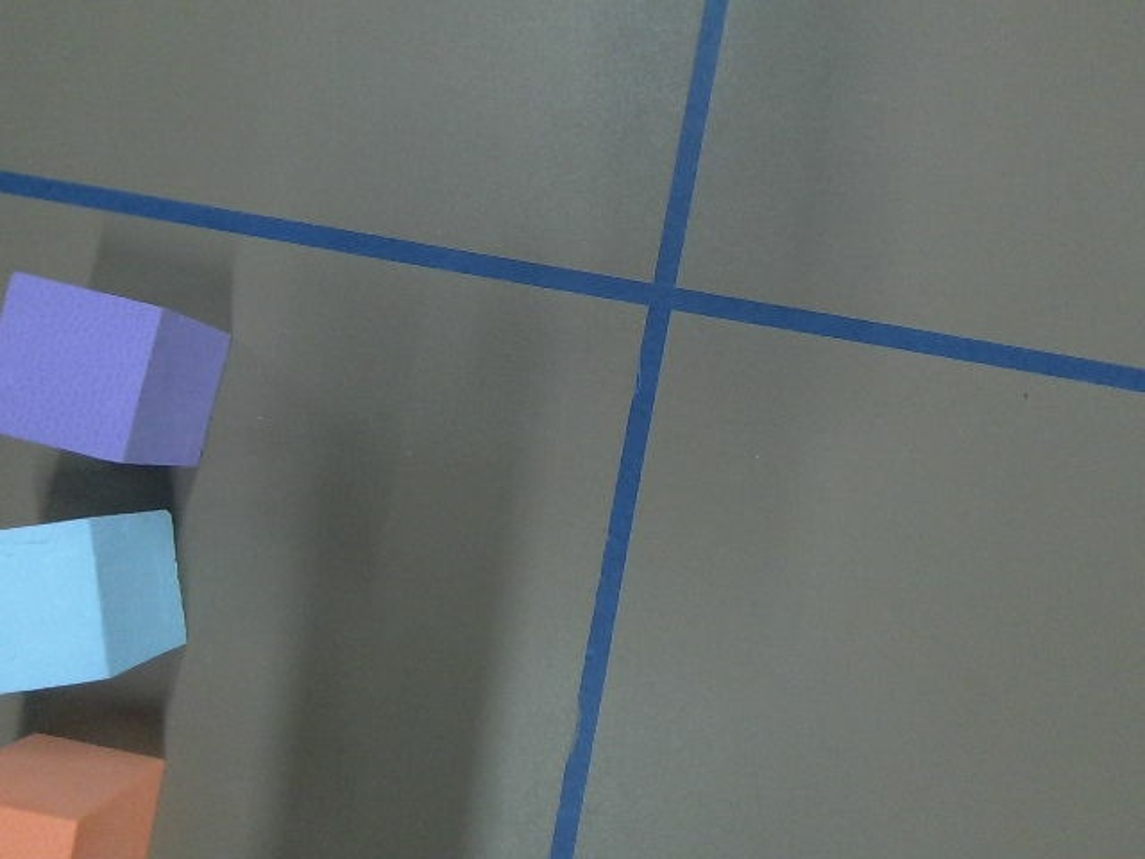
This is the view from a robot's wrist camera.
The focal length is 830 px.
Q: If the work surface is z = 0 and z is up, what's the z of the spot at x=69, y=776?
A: 0.030 meters
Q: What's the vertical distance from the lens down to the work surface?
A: 0.365 meters
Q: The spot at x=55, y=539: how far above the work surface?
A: 0.069 meters
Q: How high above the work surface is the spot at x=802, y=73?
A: 0.000 meters
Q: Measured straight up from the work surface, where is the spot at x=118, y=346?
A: 0.059 meters
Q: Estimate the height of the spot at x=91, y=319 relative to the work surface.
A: 0.059 meters
